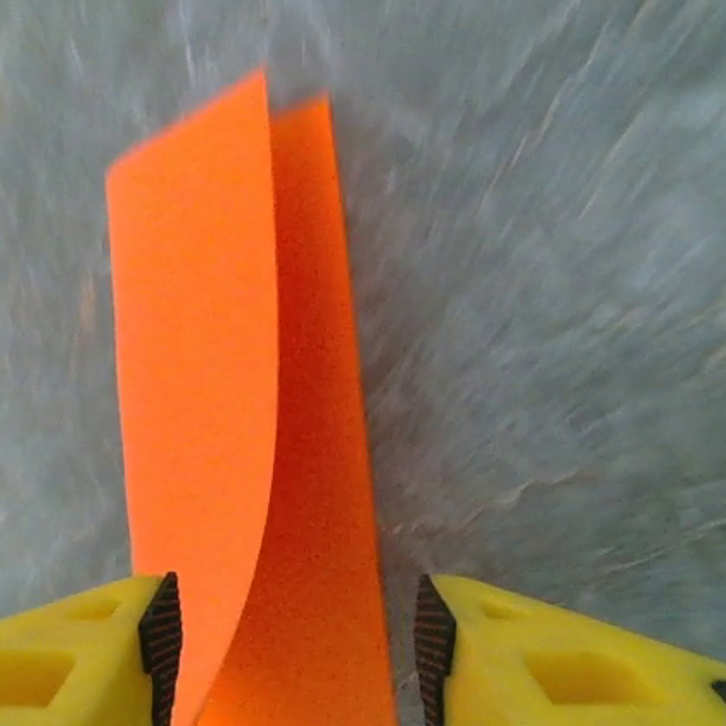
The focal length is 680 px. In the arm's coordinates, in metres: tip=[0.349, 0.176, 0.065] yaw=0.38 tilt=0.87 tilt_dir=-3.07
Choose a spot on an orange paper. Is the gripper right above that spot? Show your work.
Orange paper: pixel (239, 369)
Going straight down, the gripper lands at: (498, 504)
Error right in the image ≈ -0.065 m
Error up in the image ≈ 0.016 m
Image right, in the arm's axes = (cos(yaw), sin(yaw)) = (cos(0.38), sin(0.38)) = (0.929, 0.371)
Image up, in the arm's axes = (-sin(yaw), cos(yaw)) = (-0.371, 0.929)
Move = error right × image right + error up × image up = -0.065 × (0.929, 0.371) + 0.016 × (-0.371, 0.929) = (-0.066, -0.009) m
Goal = tip + move = (0.349, 0.176) + (-0.066, -0.009) = (0.283, 0.167) m
Distance to move = √((-0.066)² + (-0.009)²) = 0.067 m
Lined up (within 0.02 m)? 0.067 ≥ 0.02, so no
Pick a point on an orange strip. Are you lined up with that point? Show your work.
Orange strip: pixel (189, 196)
Going straight down, the gripper lands at: (498, 504)
Error right in the image ≈ -0.085 m
Error up in the image ≈ 0.057 m
Image right, in the arm's axes = (cos(yaw), sin(yaw)) = (cos(0.38), sin(0.38)) = (0.929, 0.371)
Image up, in the arm's axes = (-sin(yaw), cos(yaw)) = (-0.371, 0.929)
Move = error right × image right + error up × image up = -0.085 × (0.929, 0.371) + 0.057 × (-0.371, 0.929) = (-0.100, 0.021) m
Goal = tip + move = (0.349, 0.176) + (-0.100, 0.021) = (0.249, 0.197) m
Distance to move = √((-0.100)² + 0.021²) = 0.102 m
Lined up (within 0.02 m)? 0.102 ≥ 0.02, so no
